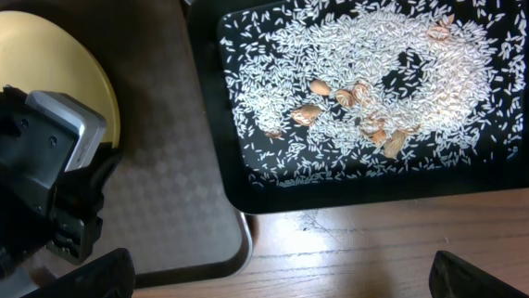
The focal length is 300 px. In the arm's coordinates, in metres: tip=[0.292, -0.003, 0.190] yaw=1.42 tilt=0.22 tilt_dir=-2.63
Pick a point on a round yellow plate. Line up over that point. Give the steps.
Round yellow plate: pixel (36, 59)
Going straight down, the gripper lands at: (307, 150)
Error right in the picture ≈ -0.276 m
Error up in the picture ≈ 0.085 m
Picture right, in the arm's axes = (cos(yaw), sin(yaw)) = (cos(1.42), sin(1.42)) = (0.150, 0.989)
Picture up, in the arm's axes = (-sin(yaw), cos(yaw)) = (-0.989, 0.150)
Move = error right · picture right + error up · picture up = -0.276 · (0.150, 0.989) + 0.085 · (-0.989, 0.150) = (-0.125, -0.260) m
New position = tip + move = (0.292, -0.003) + (-0.125, -0.260) = (0.167, -0.263) m
Length of the move = √((-0.125)² + (-0.260)²) = 0.288 m
Lined up before moving (within 0.02 m)? 0.288 ≥ 0.02, so no
